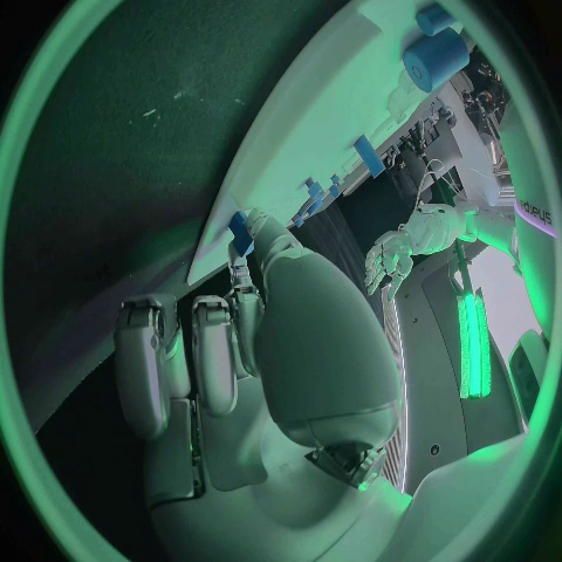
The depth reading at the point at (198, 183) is 6.2 centimetres.
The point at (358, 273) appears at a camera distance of 172.9 centimetres.
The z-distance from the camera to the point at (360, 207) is 230.3 centimetres.
